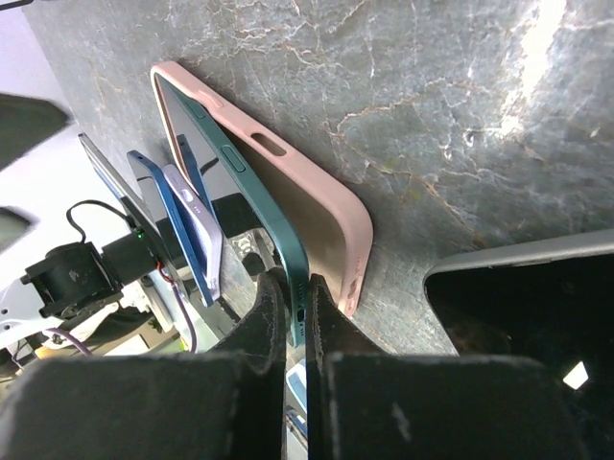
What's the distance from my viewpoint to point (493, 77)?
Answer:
3.0 in.
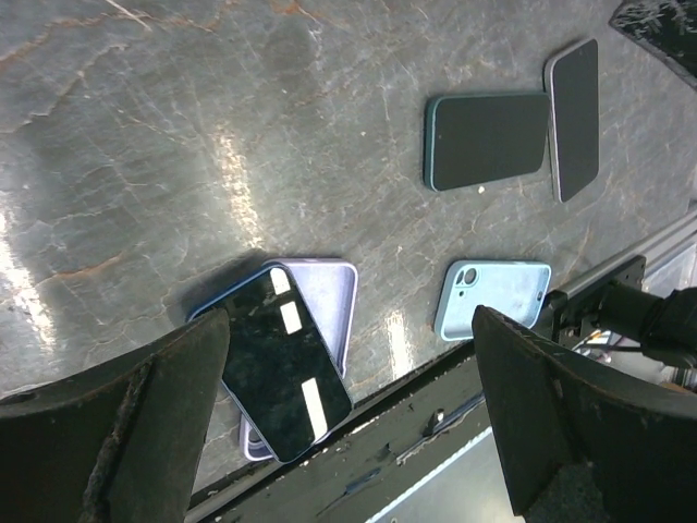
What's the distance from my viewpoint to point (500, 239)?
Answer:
16.2 in.
